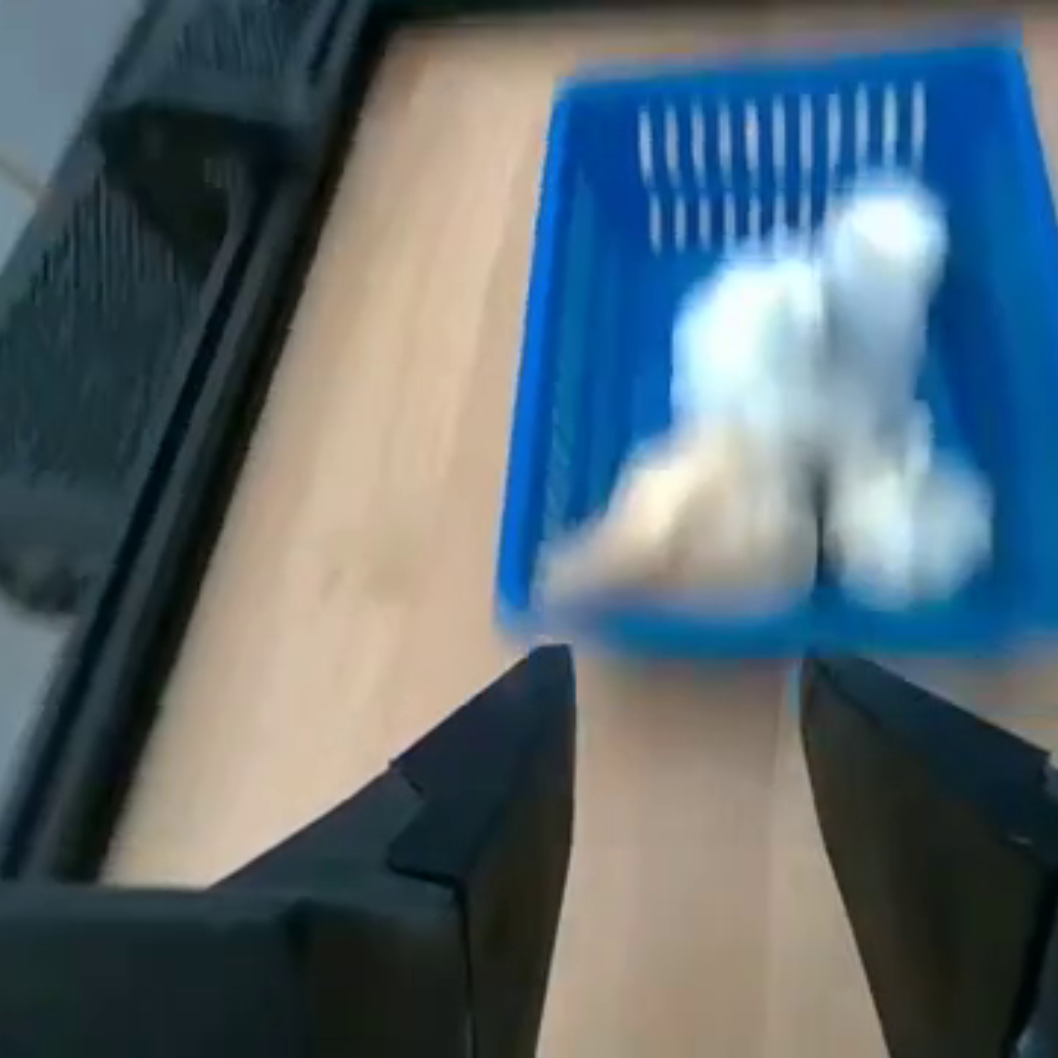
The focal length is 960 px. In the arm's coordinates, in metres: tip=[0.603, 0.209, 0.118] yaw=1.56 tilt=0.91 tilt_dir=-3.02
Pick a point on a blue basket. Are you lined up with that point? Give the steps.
Blue basket: at (700, 151)
Going straight down, the gripper lands at: (744, 894)
Gap right in the picture ≈ 0.006 m (measured in the arm's xy plane; from this camera angle, the point appears left of the landing spot)
Gap up in the picture ≈ 0.179 m
Picture right, in the arm's axes = (cos(yaw), sin(yaw)) = (cos(1.56), sin(1.56)) = (0.011, 1.000)
Picture up, in the arm's axes = (-sin(yaw), cos(yaw)) = (-1.000, 0.011)
Move = gap right * picture right + gap up * picture up = 0.006 * (0.011, 1.000) + 0.179 * (-1.000, 0.011) = (-0.179, 0.008) m
Goal = tip + move = (0.603, 0.209) + (-0.179, 0.008) = (0.424, 0.217) m
Distance to move = sqrt((-0.179)^2 + 0.008^2) = 0.179 m
Lined up (within 0.02 m)? 0.179 >= 0.02, so no
